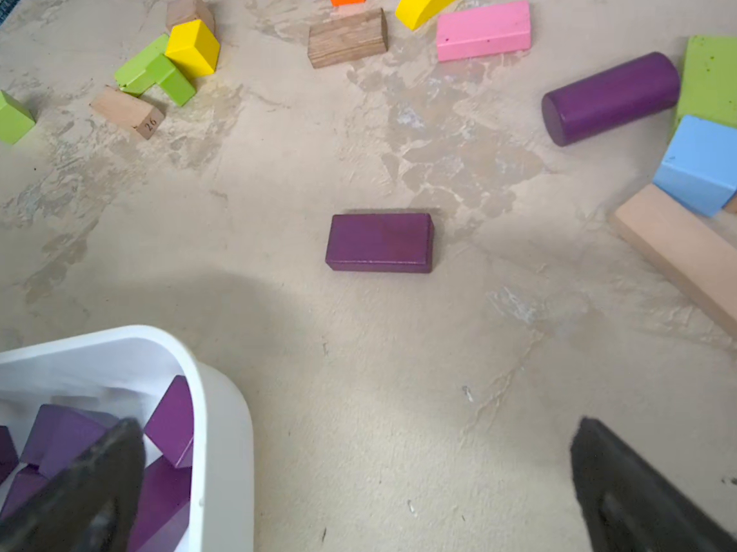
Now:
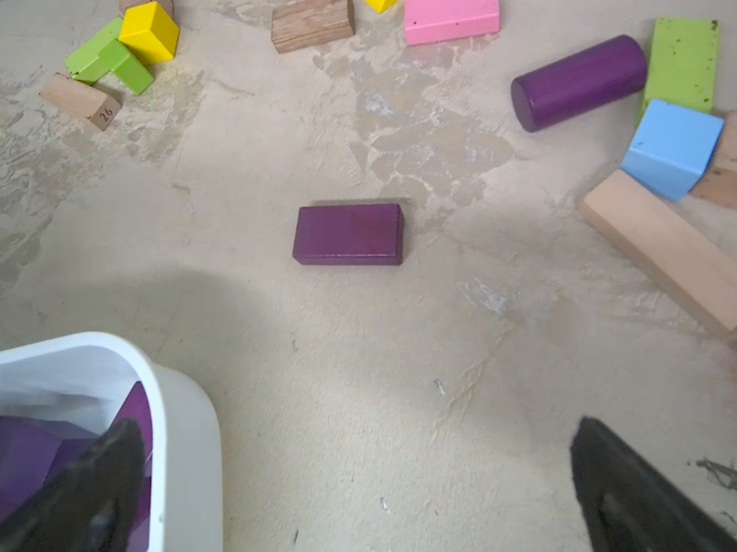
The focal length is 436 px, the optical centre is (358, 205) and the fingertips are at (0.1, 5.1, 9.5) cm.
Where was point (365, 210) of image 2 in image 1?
[396, 219]
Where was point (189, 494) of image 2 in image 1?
[223, 486]
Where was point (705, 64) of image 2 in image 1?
out of view
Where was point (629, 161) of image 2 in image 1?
[661, 176]
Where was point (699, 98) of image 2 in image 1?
[733, 114]
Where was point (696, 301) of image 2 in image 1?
[731, 317]
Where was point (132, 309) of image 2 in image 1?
[171, 308]
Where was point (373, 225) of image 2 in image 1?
[404, 234]
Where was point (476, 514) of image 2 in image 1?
[503, 521]
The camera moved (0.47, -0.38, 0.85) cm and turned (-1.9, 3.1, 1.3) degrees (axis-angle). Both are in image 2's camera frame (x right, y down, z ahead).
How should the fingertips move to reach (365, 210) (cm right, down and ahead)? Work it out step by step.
Match in image 1: (396, 219)
Lens distortion: small
With the camera's turn undone = (396, 219) rotated by (1.9, -3.1, -1.3) degrees = (372, 204)
Disparity in x = 372 - 365 = 7 px, too small to triangulate
Depth: about 24.1 cm
Right of the camera = (x - centre x) * depth / focal length = (365 - 358) * 24.1 / 436 = 0.4 cm
Down from the camera = (y - centre y) * depth / focal length = (210 - 205) * 24.1 / 436 = 0.3 cm
Offset = (right, down, depth) - fingertips = (0.4, 0.3, 24.1) - (0.1, 5.1, 9.5) = (0.3, -4.8, 14.6) cm
If I closed now, would that point be between the fingertips? no
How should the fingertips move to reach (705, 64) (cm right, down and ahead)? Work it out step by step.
Match in image 1: out of view, so can't triangulate
Depth: about 22.2 cm
Right of the camera: about 17.7 cm
Down from the camera: about -6.7 cm
Offset = (right, down, depth) - fingertips = (17.7, -6.7, 22.2) - (0.1, 5.1, 9.5) = (17.6, -11.8, 12.7) cm
If I closed now, would that point be between the fingertips? no
